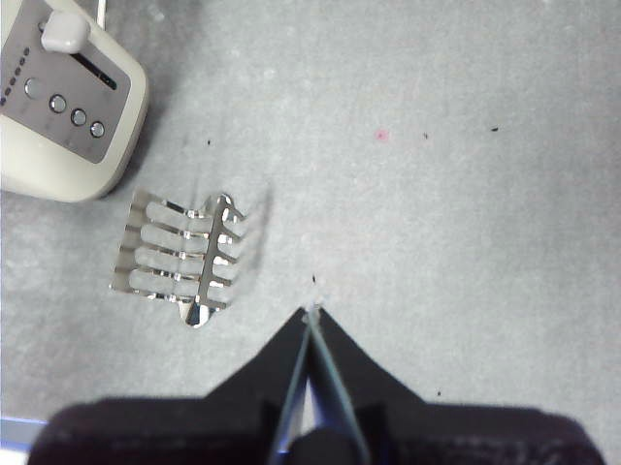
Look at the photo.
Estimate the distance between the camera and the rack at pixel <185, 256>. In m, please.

0.376 metres

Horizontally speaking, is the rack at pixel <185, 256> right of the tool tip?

No

